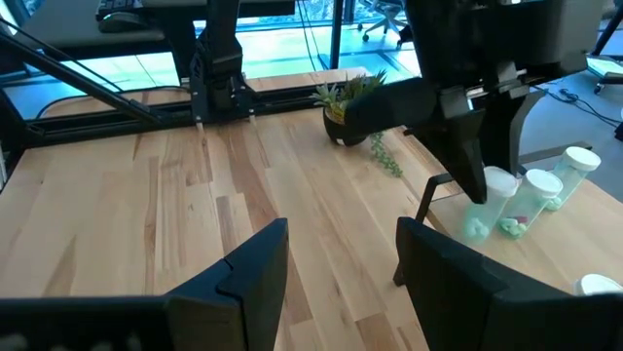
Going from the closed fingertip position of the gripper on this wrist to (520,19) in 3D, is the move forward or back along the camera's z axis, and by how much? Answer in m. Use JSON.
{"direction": "forward", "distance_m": 0.074}

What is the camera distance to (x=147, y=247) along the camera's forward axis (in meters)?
0.43

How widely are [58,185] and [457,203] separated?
59.4 cm

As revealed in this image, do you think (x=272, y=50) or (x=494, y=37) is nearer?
(x=494, y=37)

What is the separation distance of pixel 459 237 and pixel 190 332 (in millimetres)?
283

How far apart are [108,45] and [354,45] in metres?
3.01

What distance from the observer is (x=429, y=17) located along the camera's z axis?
214 mm

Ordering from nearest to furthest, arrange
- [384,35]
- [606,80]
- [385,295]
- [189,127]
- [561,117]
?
1. [385,295]
2. [189,127]
3. [561,117]
4. [606,80]
5. [384,35]

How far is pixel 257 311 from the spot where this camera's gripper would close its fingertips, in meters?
0.05

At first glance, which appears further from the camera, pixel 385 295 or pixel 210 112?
pixel 210 112

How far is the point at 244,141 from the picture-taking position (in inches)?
24.41

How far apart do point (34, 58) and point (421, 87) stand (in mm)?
599

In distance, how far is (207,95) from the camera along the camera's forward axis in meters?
0.64

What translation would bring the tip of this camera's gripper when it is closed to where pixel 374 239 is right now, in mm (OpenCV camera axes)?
(71, 73, 350)

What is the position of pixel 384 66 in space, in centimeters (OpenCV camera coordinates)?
(65.8, -107.1, 309.0)

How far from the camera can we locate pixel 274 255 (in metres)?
0.08

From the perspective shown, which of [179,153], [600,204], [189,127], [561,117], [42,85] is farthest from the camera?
[561,117]

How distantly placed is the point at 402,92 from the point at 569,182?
19.6 centimetres

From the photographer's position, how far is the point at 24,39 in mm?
501

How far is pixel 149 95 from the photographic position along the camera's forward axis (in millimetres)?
729

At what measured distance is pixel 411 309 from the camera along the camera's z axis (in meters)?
0.39

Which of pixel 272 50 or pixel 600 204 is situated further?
pixel 272 50

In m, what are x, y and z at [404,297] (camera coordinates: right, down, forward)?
(0.109, 0.153, 0.395)

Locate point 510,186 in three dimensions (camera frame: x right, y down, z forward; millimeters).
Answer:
(148, 8, 242)

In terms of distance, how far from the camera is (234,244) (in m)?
0.44

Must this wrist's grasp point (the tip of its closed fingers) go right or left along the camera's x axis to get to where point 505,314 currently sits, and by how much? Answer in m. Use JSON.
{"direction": "right", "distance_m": 0.022}

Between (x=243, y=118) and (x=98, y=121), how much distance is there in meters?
0.28
